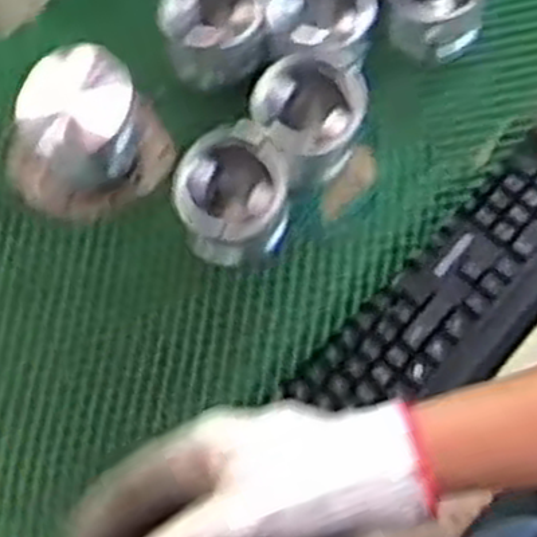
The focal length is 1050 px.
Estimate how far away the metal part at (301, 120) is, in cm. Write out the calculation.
Endpoints: (305, 53), (305, 188)
True size ~ 9.9 cm
Size in pixels = 188 - 53 = 135 px
Depth = focal length * true size / size in pixels = 1050 * 9.9 / 135 = 77.0 cm
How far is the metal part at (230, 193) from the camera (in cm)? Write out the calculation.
Endpoints: (230, 124), (230, 267)
True size ~ 10.2 cm
Size in pixels = 267 - 124 = 143 px
Depth = focal length * true size / size in pixels = 1050 * 10.2 / 143 = 74.9 cm
